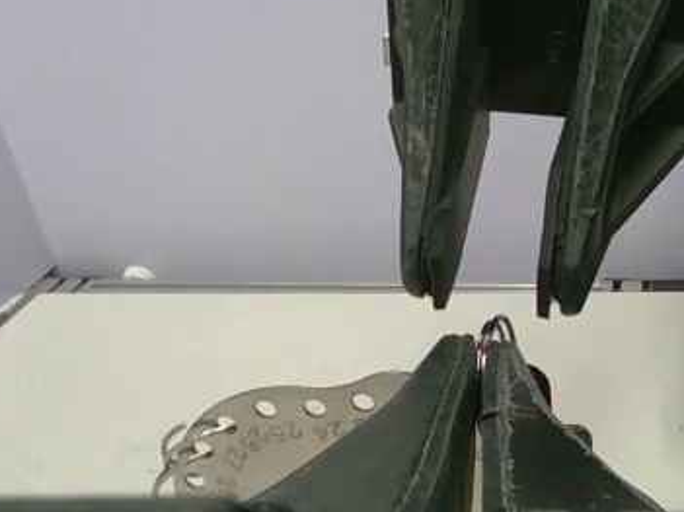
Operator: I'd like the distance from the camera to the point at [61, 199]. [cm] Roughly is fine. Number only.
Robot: 104
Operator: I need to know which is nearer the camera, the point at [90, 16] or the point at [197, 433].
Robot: point at [197, 433]
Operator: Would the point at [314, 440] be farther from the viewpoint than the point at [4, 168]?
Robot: nope
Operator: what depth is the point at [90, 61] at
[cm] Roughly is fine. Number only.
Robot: 94
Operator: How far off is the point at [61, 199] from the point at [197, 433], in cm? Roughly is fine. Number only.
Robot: 43
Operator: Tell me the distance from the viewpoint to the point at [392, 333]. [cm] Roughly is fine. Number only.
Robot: 81
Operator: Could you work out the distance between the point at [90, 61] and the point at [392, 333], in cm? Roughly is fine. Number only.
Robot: 43
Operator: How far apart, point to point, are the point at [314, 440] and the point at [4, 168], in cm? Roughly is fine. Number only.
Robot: 54
